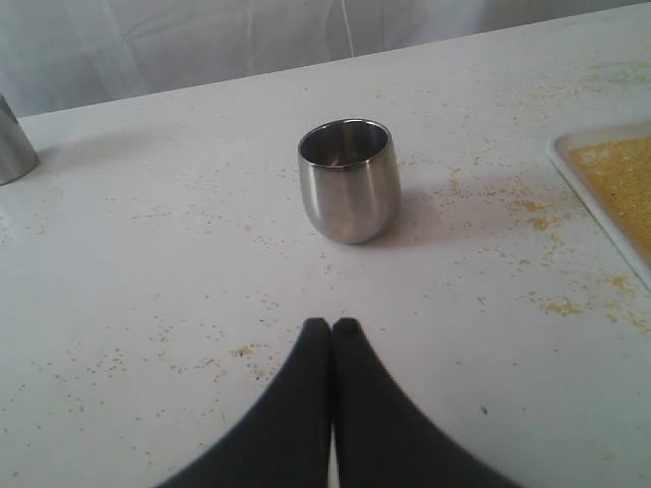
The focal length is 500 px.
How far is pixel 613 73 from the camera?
1.725ft

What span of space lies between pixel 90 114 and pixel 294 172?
1.183ft

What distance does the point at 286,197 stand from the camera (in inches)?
17.28

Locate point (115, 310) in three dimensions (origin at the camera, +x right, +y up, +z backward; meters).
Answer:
(-0.148, -0.063, -0.357)

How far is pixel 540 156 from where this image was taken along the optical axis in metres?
0.43

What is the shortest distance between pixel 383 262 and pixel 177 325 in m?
0.15

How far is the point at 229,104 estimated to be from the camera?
620 mm

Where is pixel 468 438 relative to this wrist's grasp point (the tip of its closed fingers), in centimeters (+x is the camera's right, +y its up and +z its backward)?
(6.8, -7.3, -12.5)

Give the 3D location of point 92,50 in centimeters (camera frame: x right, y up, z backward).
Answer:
(-34.3, 25.3, -74.8)

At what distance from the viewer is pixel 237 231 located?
411mm

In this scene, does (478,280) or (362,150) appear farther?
(362,150)

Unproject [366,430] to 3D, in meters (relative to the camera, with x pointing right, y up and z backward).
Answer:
(0.006, -0.030, -0.072)

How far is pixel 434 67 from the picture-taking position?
1.989ft

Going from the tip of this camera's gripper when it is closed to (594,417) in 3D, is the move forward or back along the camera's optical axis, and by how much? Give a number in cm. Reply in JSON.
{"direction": "forward", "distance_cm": 12.5}

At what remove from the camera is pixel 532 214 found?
0.37 m

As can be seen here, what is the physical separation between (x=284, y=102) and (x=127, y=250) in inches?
10.77

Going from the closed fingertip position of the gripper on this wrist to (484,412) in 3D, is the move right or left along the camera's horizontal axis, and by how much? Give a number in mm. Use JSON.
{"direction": "right", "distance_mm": 80}

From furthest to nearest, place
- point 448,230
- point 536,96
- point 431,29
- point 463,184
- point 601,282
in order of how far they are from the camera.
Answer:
point 431,29, point 536,96, point 463,184, point 448,230, point 601,282

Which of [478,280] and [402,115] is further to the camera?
[402,115]

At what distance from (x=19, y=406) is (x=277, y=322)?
0.521ft

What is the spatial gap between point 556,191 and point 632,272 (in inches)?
3.64

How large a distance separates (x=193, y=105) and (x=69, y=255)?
0.928ft

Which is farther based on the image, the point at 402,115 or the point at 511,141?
the point at 402,115

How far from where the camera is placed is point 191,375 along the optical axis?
0.30 meters

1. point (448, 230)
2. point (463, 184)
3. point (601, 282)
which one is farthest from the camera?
point (463, 184)

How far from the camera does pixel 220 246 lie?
398 mm

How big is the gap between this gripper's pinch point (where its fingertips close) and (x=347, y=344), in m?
0.02
